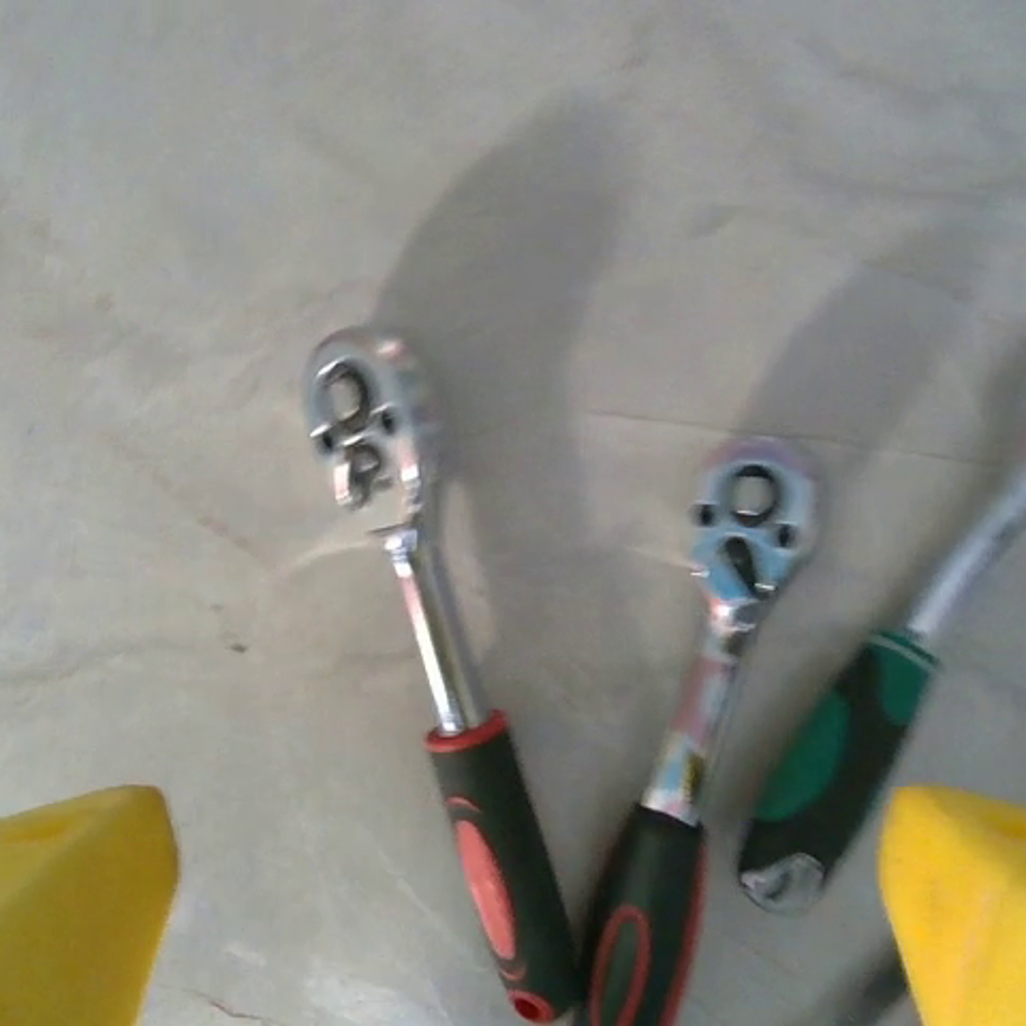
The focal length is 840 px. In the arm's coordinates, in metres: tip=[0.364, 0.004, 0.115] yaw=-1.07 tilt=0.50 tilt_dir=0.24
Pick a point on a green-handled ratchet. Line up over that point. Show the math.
Green-handled ratchet: at (843, 738)
Where the gripper would land: (469, 697)
Error right in the picture ≈ 0.080 m
Error up in the picture ≈ -0.011 m
Picture right, in the arm's axes = (cos(yaw), sin(yaw)) = (cos(-1.07), sin(-1.07)) = (0.480, -0.877)
Picture up, in the arm's axes = (-sin(yaw), cos(yaw)) = (0.877, 0.480)
Move = error right × picture right + error up × picture up = 0.080 × (0.480, -0.877) + (-0.011) × (0.877, 0.480) = (0.029, -0.075) m
Goal = tip + move = (0.364, 0.004) + (0.029, -0.075) = (0.393, -0.071) m
Distance to move = √(0.029² + (-0.075)²) = 0.080 m
Lined up before the move (within 0.02 m)? 0.080 ≥ 0.02, so no
